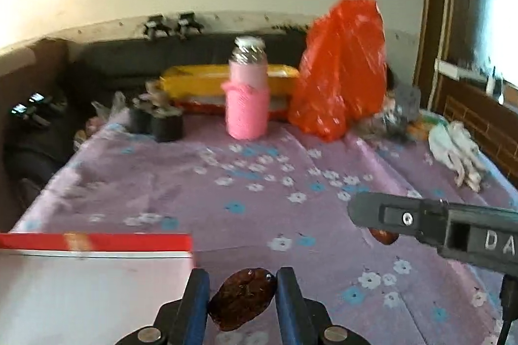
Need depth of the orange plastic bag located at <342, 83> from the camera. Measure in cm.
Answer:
53.5
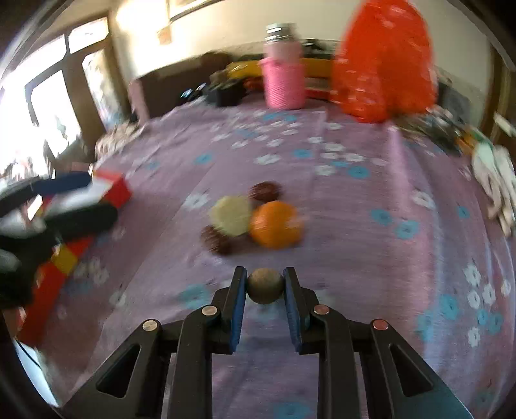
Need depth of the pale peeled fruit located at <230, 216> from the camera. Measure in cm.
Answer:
14.2
